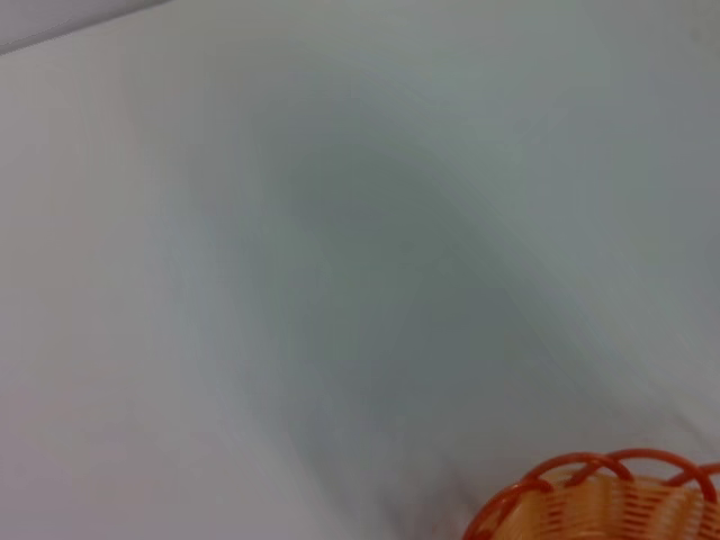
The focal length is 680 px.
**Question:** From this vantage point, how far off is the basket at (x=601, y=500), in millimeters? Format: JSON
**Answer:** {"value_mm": 251}

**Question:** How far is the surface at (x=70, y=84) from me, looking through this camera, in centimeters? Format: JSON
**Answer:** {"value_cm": 32.6}

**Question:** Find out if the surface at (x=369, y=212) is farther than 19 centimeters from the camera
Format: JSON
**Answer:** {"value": true}

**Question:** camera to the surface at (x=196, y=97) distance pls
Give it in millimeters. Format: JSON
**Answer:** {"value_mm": 326}

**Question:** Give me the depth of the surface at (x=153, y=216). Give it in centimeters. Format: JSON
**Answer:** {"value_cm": 29.9}

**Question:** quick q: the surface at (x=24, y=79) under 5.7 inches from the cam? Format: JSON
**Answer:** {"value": false}

